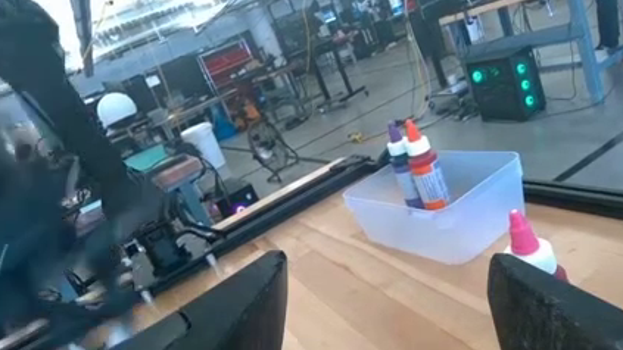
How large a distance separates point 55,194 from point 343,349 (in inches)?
10.08

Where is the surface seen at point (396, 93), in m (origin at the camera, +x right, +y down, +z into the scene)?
(0.848, -0.799, 4.690)

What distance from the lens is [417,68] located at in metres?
4.718

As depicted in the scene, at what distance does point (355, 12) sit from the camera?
184.94 inches

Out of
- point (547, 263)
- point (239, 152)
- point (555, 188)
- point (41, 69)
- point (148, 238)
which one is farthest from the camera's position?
point (239, 152)

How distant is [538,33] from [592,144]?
109.2 centimetres

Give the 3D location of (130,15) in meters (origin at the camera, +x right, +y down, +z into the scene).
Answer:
(-1.620, -1.434, 4.484)

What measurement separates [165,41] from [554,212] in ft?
14.937

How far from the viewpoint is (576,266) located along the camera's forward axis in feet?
1.243

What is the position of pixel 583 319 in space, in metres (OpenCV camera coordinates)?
(0.042, 0.022, 0.069)

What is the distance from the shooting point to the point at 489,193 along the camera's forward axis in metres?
0.446

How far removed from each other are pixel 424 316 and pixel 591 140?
109.09 inches

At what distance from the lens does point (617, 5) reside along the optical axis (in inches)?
130.52

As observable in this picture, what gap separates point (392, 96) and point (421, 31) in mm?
677

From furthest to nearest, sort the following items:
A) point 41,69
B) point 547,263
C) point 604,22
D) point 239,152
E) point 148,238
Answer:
point 239,152 > point 604,22 > point 148,238 > point 41,69 > point 547,263

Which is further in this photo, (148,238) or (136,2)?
(136,2)

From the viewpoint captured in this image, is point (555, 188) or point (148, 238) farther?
point (148, 238)

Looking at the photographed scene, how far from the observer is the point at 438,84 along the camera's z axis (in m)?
4.413

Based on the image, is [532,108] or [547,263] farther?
[532,108]

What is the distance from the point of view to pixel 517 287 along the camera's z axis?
0.287ft

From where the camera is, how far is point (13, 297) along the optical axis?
1.047 feet

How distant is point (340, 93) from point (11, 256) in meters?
4.626

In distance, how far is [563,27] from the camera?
321.7 cm
